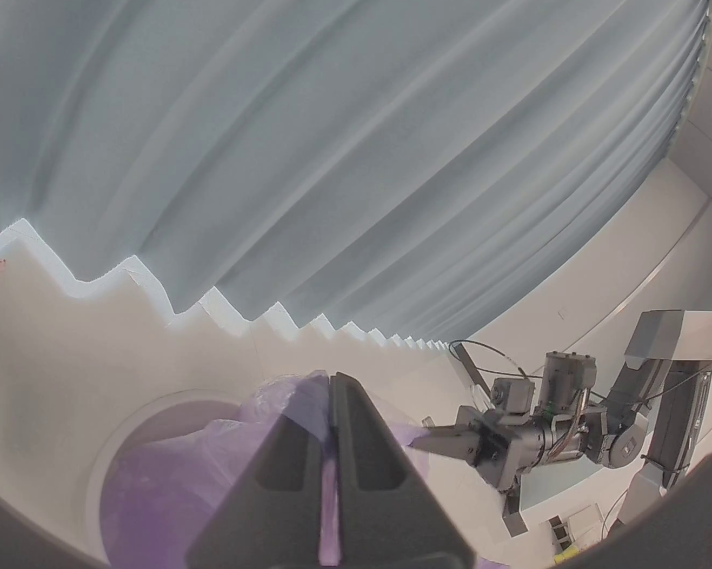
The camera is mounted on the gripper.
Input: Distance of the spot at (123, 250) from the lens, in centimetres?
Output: 38.7 cm
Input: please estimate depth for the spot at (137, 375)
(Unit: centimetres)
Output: 37.0 cm
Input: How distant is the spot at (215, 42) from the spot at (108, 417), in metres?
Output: 0.504 m
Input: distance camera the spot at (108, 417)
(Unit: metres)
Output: 0.297 m
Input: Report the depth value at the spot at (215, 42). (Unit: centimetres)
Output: 19.0 cm
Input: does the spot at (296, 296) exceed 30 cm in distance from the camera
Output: Yep
